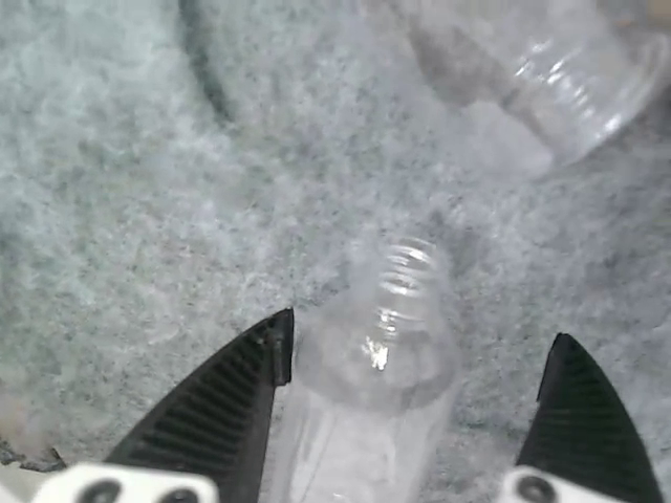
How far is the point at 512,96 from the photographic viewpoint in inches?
4.44

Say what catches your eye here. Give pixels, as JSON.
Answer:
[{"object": "uncapped clear bottle", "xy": [377, 377]}]

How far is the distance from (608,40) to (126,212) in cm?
12.7

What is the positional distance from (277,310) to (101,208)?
56mm

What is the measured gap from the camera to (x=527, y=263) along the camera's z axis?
13.0 cm

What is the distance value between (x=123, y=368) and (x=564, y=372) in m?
0.126

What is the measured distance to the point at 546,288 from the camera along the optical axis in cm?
13.2

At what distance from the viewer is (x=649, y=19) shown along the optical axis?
105 mm

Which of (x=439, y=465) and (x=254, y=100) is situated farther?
(x=439, y=465)

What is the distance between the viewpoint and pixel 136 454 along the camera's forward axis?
8.1 cm

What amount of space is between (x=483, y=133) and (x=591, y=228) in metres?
0.040

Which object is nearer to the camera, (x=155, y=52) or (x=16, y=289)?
(x=155, y=52)

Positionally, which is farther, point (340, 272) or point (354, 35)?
point (340, 272)

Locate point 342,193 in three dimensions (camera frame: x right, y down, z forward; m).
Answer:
(-0.001, -0.016, 0.124)

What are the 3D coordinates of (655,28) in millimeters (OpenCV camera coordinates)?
(70, -50, 106)

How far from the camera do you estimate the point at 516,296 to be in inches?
5.26

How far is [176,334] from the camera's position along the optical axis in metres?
0.143

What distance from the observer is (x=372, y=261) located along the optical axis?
132 millimetres
